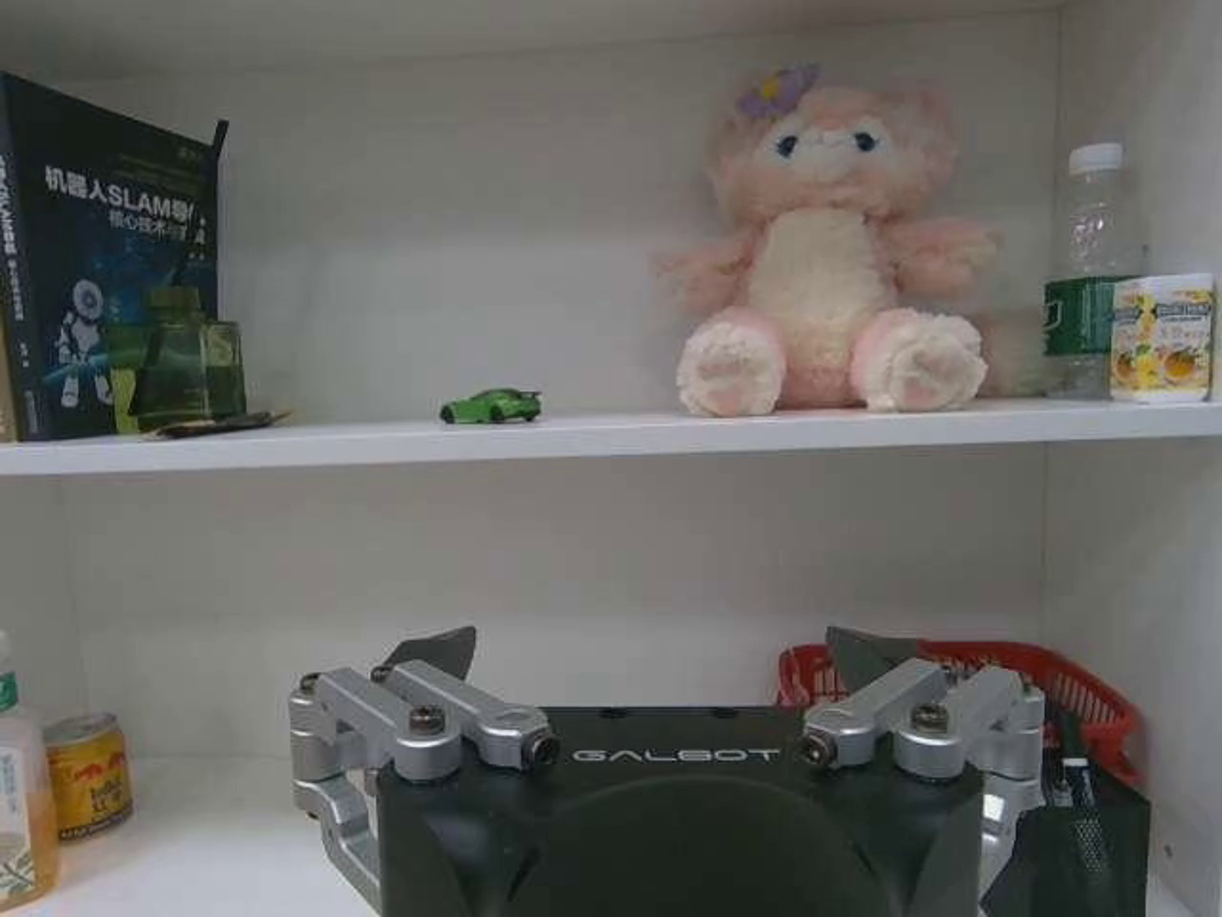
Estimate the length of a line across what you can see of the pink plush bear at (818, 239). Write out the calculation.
Physical size ≈ 20.1 cm
Edges: (710, 243), (990, 235)
Size in the image = √((990 − 710)² + (243 − 235)²) = 280 px
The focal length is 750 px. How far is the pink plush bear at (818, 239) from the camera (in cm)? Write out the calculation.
Depth = focal length × physical size / size in the image = 750 × 20.1 / 280 = 53.8 cm
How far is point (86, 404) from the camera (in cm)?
57.7
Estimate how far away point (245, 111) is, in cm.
68.4
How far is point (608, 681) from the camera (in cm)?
73.4
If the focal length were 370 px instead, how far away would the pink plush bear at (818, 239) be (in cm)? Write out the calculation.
Depth = focal length × physical size / size in the image = 370 × 20.1 / 280 = 26.6 cm
